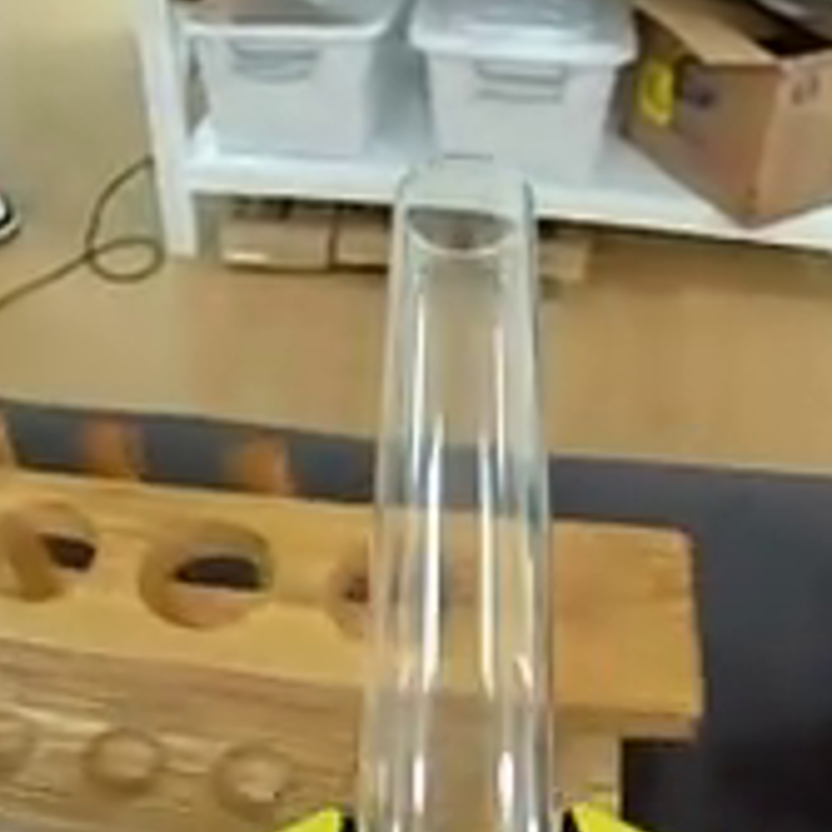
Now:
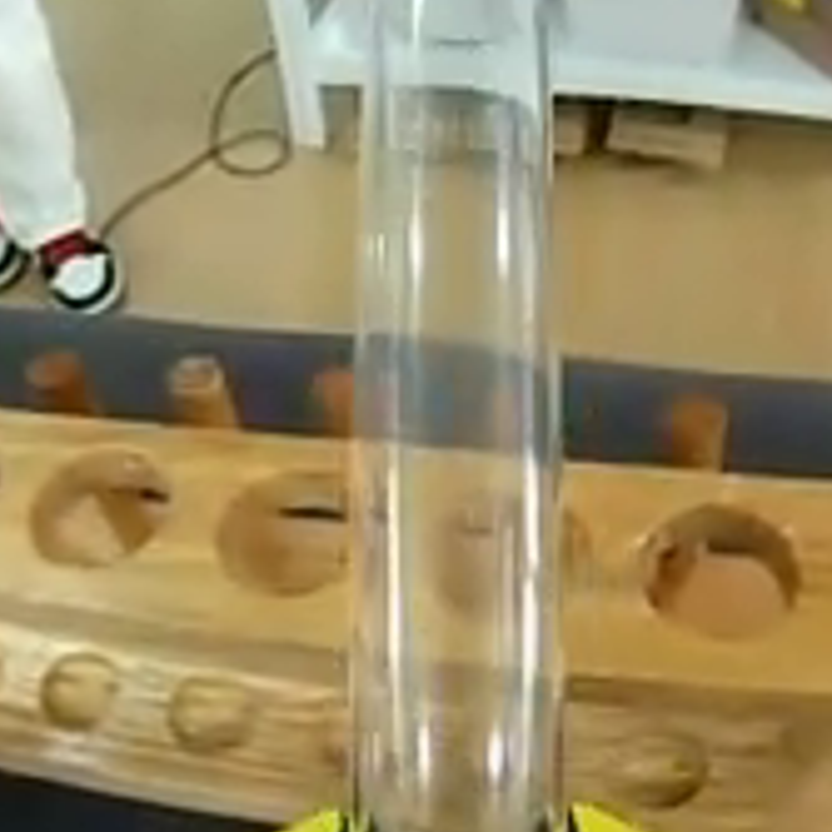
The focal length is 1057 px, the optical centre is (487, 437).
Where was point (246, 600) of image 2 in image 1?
out of view
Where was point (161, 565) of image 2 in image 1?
out of view
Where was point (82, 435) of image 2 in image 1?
out of view
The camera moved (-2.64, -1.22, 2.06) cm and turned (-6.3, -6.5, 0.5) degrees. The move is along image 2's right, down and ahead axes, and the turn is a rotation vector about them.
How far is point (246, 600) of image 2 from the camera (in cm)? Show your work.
Match in image 1: out of view, so can't triangulate
Depth ≈ 14.0 cm
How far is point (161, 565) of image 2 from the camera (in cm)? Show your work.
Match in image 1: out of view, so can't triangulate
Depth ≈ 14.3 cm
